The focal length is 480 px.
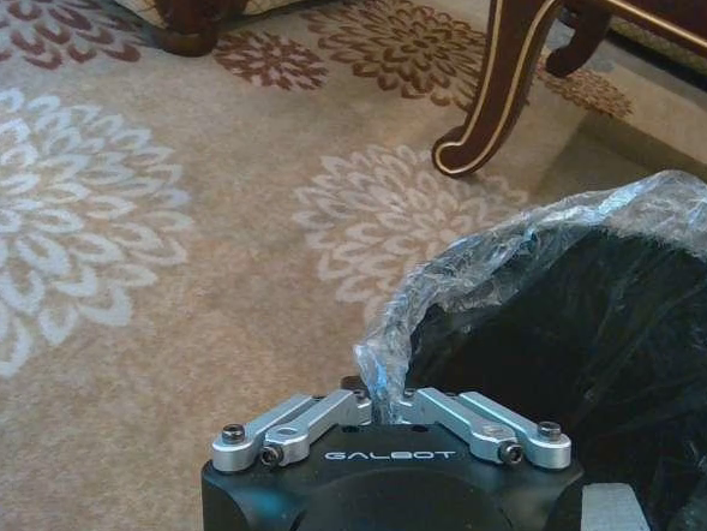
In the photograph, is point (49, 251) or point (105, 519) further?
point (49, 251)

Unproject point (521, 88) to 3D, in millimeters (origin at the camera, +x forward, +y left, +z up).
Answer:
(686, -242, 255)

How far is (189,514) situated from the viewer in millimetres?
372

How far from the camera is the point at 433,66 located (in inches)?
43.13

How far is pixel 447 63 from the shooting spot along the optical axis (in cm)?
112.8

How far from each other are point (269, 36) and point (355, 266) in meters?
0.62

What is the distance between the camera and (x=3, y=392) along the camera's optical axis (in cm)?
39.6

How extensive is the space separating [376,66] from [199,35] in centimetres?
36.8

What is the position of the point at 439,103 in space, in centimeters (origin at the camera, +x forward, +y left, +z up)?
(97.4, -17.7, 33.0)

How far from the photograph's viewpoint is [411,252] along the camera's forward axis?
2.135 ft

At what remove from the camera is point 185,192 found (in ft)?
2.01

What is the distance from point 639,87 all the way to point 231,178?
51.84 inches

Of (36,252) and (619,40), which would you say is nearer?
(36,252)

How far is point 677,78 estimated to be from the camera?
1567mm

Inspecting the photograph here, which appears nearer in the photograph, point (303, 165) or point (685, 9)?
point (685, 9)

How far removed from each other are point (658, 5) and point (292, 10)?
2.573ft

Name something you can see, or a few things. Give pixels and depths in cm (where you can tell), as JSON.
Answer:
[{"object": "curved table leg", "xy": [504, 84], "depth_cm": 68.2}, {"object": "trash bin", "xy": [589, 328]}]

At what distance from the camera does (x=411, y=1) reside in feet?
4.43
